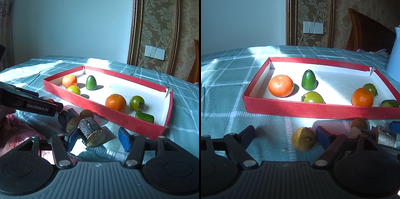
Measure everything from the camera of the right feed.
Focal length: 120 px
Query: Can I get the width of the yellowish fruit @ <303, 139>?
Result: ~2.9 cm
Query: Compare the depth of the desk @ <207, 96> and the red tray @ <324, 109>; which is closer to the camera?
Result: The red tray
Query: I'd like the distance from the camera to the yellowish fruit @ <303, 139>.
Result: ~13.0 cm
